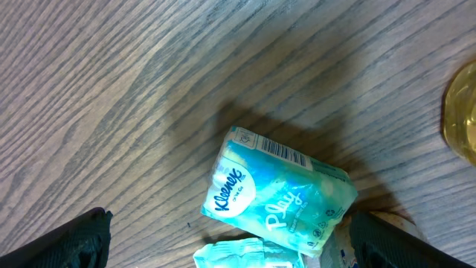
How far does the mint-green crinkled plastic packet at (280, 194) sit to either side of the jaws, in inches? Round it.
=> right: 1
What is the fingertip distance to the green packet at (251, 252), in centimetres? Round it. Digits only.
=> 9
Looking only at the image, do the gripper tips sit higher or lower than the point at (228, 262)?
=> Higher.
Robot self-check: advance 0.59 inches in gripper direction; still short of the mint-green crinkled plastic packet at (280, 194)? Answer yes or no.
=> Yes.
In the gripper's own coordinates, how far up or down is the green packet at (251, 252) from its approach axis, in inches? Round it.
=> down: 3
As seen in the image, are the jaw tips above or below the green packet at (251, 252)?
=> Above.
